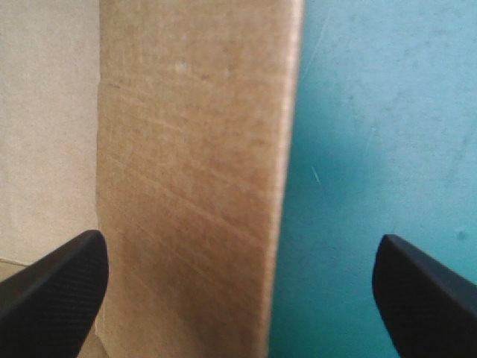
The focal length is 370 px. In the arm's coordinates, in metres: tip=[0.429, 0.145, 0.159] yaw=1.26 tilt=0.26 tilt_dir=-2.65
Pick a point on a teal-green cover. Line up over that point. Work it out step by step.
Teal-green cover: at (383, 159)
Spot straight below the gripper: (266, 197)
Error right in the picture ≈ 0.057 m
Error up in the picture ≈ 0.022 m
Picture right, in the arm's axes = (cos(yaw), sin(yaw)) = (cos(1.26), sin(1.26)) = (0.306, 0.952)
Picture up, in the arm's axes = (-sin(yaw), cos(yaw)) = (-0.952, 0.306)
Move = error right · picture right + error up · picture up = 0.057 · (0.306, 0.952) + 0.022 · (-0.952, 0.306) = (-0.004, 0.061) m
Target = tip + move = (0.429, 0.145) + (-0.004, 0.061) = (0.425, 0.206) m
Distance to move = √((-0.004)² + 0.061²) = 0.061 m
Lined up before moving (within 0.02 m)? 0.061 ≥ 0.02, so no
